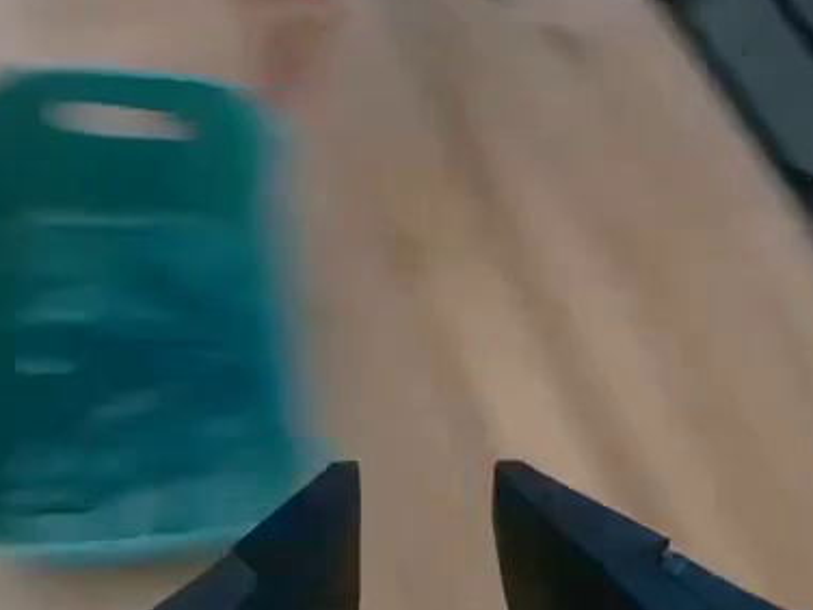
Prompt: What is the Euclidean distance from the gripper fingertips to the teal basket located at (113, 448)?
A: 6.8 centimeters
B: 30.8 centimeters
C: 14.5 centimeters
Response: C

